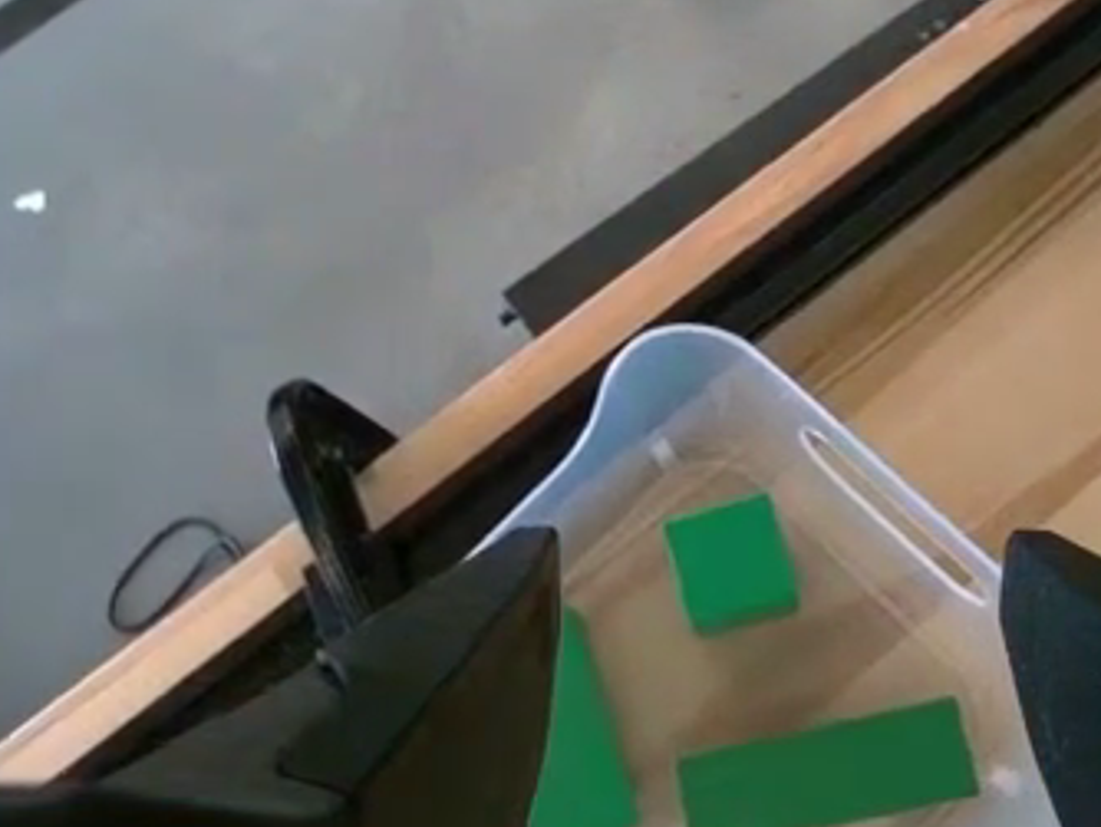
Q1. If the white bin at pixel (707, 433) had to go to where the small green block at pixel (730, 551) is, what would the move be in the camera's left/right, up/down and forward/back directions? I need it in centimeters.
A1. 0.6 centimeters right, 3.0 centimeters down, 4.1 centimeters back

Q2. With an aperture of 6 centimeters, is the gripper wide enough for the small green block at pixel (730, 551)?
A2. yes

